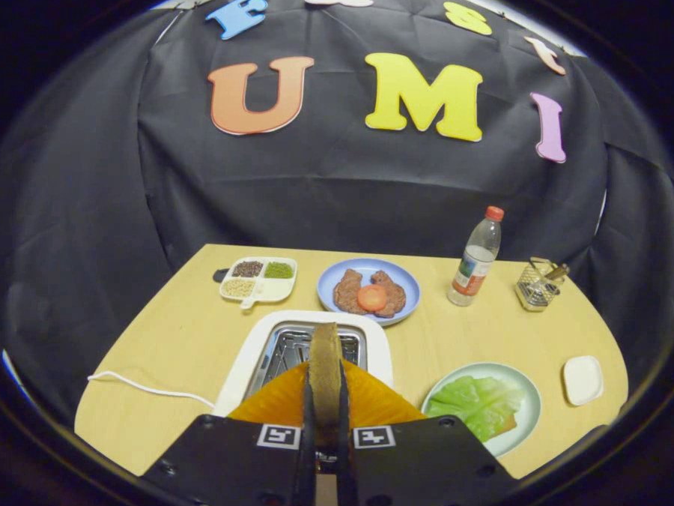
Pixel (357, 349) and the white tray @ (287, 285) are 33.7 cm apart.
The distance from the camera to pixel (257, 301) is 45.9 cm.
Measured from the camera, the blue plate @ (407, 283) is 51.4 cm away.
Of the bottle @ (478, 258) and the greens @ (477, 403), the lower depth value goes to the greens.
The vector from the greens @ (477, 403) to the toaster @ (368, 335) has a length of 23.2 cm.
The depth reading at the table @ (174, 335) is 33.8 cm.
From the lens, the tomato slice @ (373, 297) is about 45.5 cm away.
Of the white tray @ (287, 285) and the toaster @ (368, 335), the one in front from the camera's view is the toaster.
